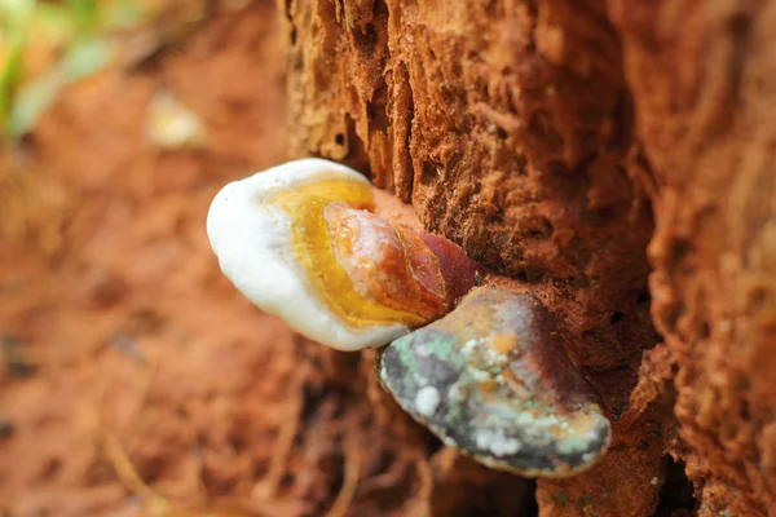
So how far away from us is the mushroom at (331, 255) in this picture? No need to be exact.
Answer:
Somewhere near 202 millimeters.
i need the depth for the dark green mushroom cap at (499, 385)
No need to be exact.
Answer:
The dark green mushroom cap at (499, 385) sits about 187 millimeters away.
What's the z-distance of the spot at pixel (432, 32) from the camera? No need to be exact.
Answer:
That's 210 millimeters.
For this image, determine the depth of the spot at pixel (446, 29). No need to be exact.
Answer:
Roughly 204 millimeters from the viewpoint.
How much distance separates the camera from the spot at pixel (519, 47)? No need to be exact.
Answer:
The depth is 184 millimeters.
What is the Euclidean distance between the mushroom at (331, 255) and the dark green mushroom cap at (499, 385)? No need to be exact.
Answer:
It's about 50 millimeters.
